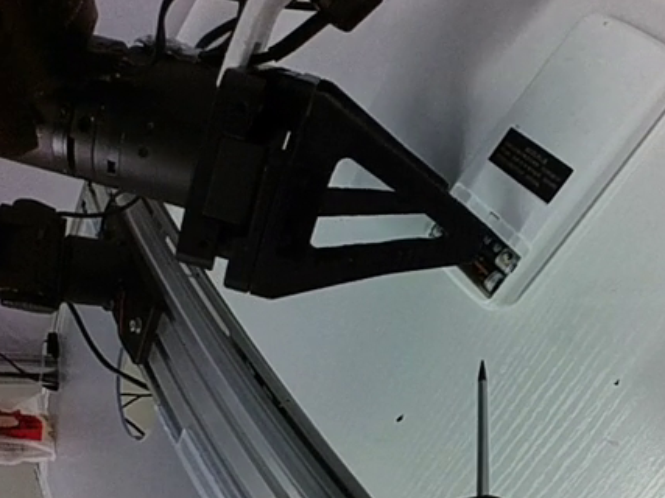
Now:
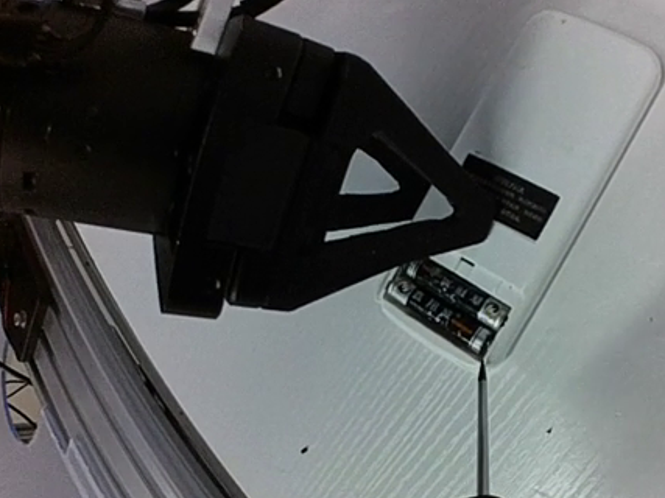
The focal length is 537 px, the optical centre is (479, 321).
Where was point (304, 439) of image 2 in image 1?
[399, 409]
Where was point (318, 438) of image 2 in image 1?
[412, 406]
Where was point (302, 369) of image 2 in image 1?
[398, 345]
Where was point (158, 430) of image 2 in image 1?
[266, 413]
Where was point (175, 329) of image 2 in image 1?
[282, 321]
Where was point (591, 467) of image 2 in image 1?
[655, 415]
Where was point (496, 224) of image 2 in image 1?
moved
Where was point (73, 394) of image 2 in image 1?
[187, 389]
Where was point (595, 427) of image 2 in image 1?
[657, 376]
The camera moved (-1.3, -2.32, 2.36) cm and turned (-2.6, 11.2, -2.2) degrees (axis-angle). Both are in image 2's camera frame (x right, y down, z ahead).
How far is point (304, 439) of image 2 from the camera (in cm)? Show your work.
Same point in image 1: (399, 409)
Lens distortion: too large to triangulate
Estimated depth ≈ 22.5 cm
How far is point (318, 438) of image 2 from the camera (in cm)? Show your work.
Same point in image 1: (412, 406)
Lens distortion: too large to triangulate
Estimated depth ≈ 22.3 cm
